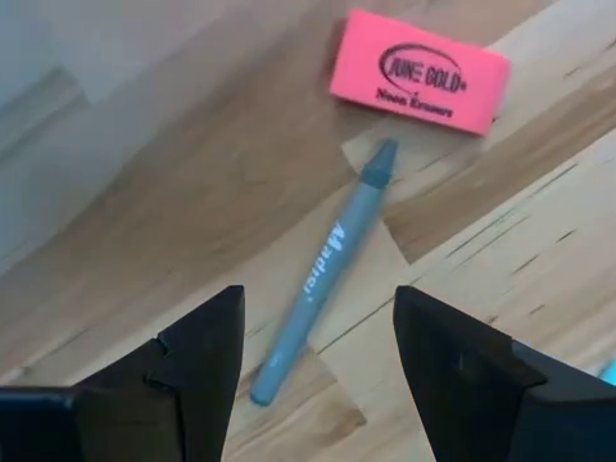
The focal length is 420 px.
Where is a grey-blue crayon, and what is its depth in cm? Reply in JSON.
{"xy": [324, 289], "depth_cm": 12.5}
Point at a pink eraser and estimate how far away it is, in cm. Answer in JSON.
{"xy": [419, 89], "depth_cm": 10.8}
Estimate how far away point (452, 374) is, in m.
0.078
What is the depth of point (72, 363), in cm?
12.4
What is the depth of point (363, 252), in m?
0.128
